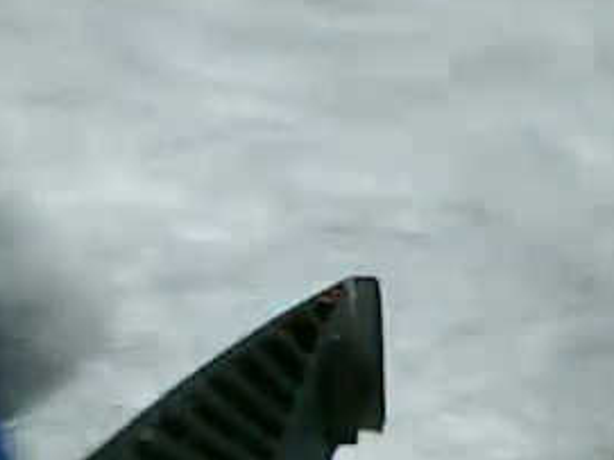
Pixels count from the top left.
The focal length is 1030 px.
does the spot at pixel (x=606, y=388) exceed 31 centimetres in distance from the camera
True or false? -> False.
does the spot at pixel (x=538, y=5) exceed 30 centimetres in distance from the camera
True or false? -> False.
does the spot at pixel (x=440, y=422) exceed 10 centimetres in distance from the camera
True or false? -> True.
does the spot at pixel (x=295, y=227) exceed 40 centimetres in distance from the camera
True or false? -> False.
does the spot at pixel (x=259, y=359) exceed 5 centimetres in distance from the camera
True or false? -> True.
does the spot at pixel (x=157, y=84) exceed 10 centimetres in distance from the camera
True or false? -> True.
